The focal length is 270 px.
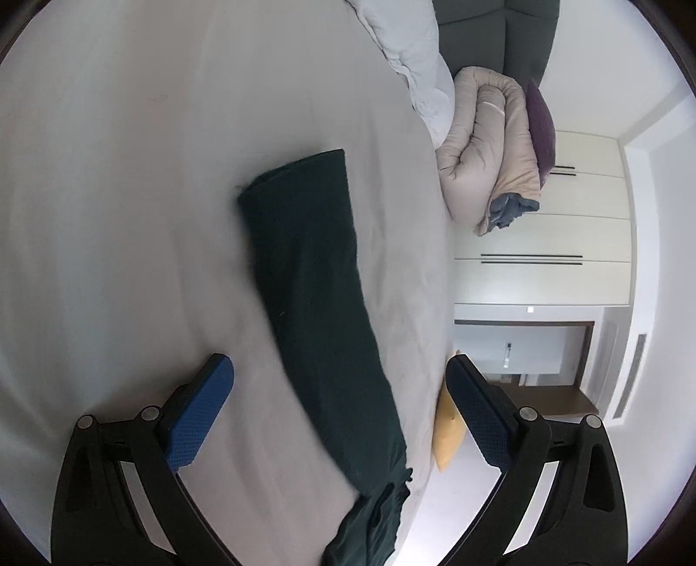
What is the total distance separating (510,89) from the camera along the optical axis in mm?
784

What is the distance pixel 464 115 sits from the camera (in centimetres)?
84.6

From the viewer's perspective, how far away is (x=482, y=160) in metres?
0.872

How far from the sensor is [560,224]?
1.625 metres

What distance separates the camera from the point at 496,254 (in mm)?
1917

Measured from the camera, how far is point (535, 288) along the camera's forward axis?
5.799ft

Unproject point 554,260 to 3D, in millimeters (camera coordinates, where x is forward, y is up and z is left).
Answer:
(1672, 186, -1715)

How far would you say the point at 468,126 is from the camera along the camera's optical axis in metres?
0.850

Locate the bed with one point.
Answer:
(109, 174)

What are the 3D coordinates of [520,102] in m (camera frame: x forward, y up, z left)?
(0.766, 0.775, -0.764)

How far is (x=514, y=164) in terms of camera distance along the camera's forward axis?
843 mm

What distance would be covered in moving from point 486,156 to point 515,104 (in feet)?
1.075
